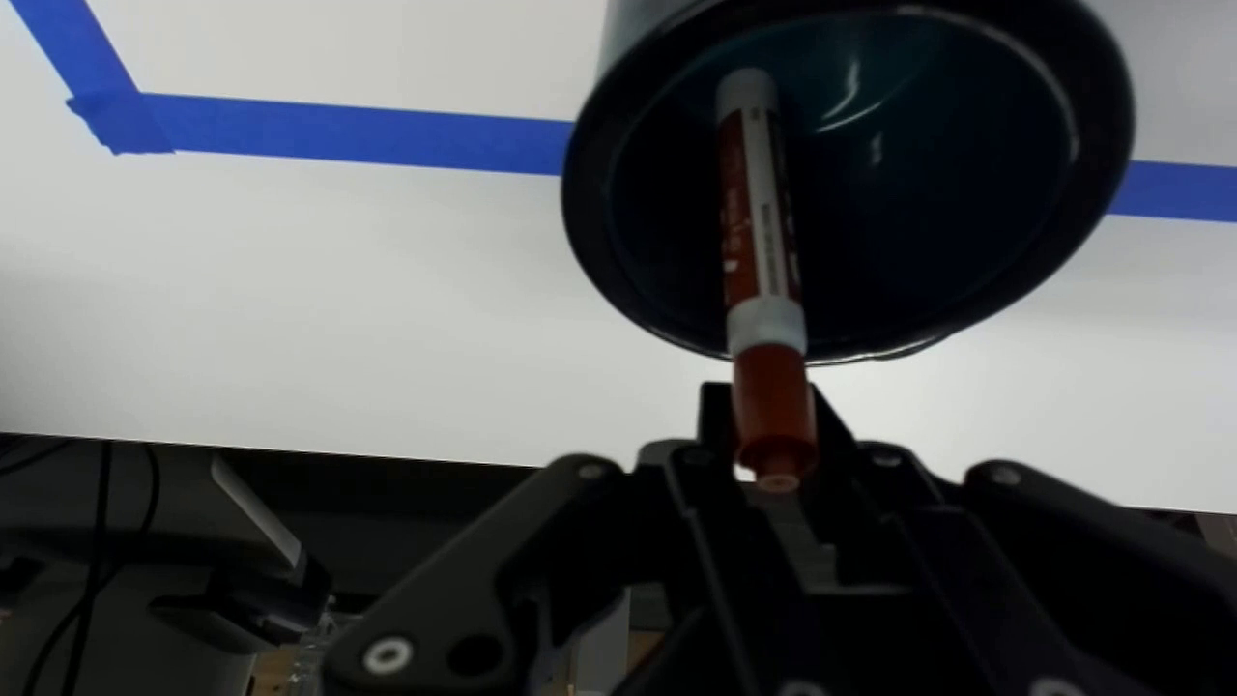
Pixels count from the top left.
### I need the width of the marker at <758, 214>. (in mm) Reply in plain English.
The real-world width of the marker at <758, 214> is close to 16 mm.

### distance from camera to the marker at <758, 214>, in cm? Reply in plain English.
From the lens, the marker at <758, 214> is about 15.5 cm away.

